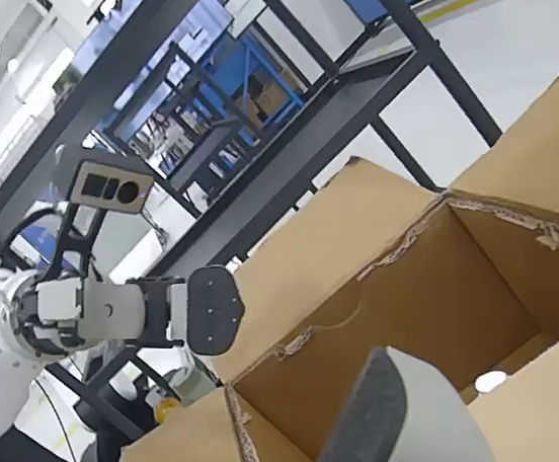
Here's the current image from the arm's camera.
Query: Find the depth of point [375, 271].
Result: 43.0 centimeters
Query: Looking at this photo, what's the depth of point [551, 275]?
Result: 35.9 centimeters
Query: What depth does the camera see point [176, 416] at?
Result: 41.9 centimeters
Query: Please identify which of point [558, 122] and point [222, 246] is nearest the camera.
Result: point [558, 122]
